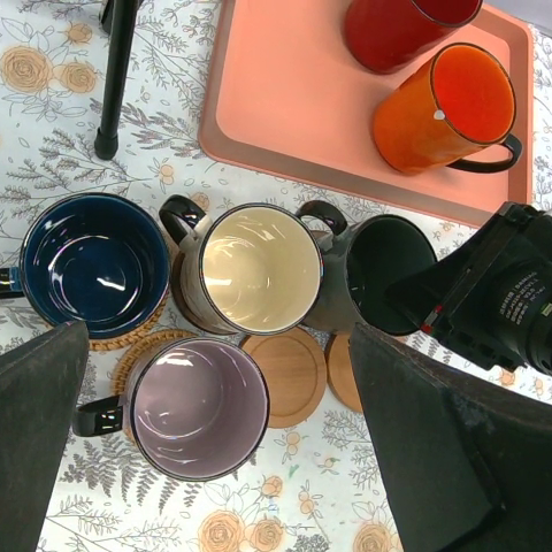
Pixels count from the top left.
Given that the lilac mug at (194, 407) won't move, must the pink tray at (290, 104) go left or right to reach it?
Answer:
left
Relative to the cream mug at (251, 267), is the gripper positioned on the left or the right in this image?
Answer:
left
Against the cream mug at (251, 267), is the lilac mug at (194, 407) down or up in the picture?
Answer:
down
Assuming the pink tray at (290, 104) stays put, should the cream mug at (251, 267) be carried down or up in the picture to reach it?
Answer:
up
